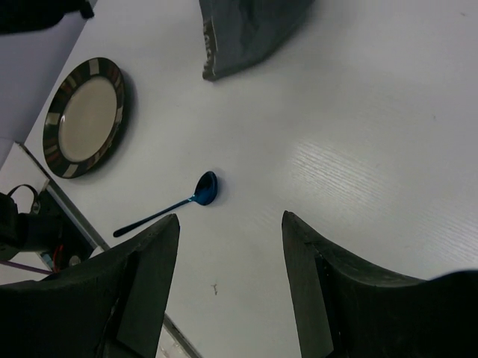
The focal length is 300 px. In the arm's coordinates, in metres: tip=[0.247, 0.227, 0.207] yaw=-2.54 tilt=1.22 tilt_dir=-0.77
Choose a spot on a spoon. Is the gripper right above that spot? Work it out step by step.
Spoon: pixel (205, 194)
Spot straight below the gripper: (321, 245)
Offset right in the picture: about -0.134 m
Offset up in the picture: about 0.069 m
Picture right, in the arm's axes = (cos(yaw), sin(yaw)) = (cos(-2.54), sin(-2.54)) = (-0.824, -0.566)
Picture up, in the arm's axes = (-sin(yaw), cos(yaw)) = (0.566, -0.824)
Move = offset right * picture right + offset up * picture up = -0.134 * (-0.824, -0.566) + 0.069 * (0.566, -0.824) = (0.149, 0.019) m
New position = tip + move = (0.247, 0.227) + (0.149, 0.019) = (0.396, 0.246) m
Distance to move = sqrt(0.149^2 + 0.019^2) = 0.150 m
Lined up (within 0.02 m)? 0.150 >= 0.02, so no
